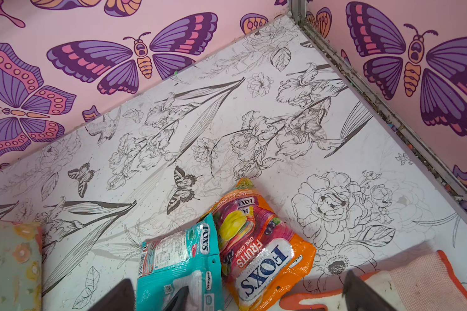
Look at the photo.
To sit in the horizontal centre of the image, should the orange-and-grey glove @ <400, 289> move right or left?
Left.

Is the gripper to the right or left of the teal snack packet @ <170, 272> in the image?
Right.

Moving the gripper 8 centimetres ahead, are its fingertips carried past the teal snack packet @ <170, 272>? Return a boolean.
False

